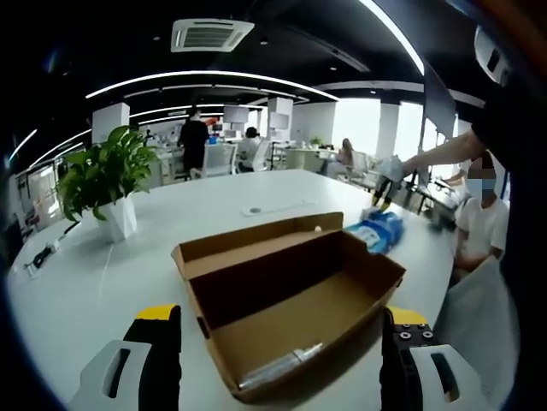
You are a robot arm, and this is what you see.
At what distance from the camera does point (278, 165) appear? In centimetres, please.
roughly 452cm

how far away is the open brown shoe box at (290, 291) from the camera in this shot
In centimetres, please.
roughly 31cm

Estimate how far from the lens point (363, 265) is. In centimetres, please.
roughly 32cm

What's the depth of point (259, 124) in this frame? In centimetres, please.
roughly 551cm

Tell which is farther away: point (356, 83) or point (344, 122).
point (344, 122)

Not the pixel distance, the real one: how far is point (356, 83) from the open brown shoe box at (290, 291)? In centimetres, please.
roughly 455cm

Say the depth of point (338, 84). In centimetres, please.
roughly 327cm

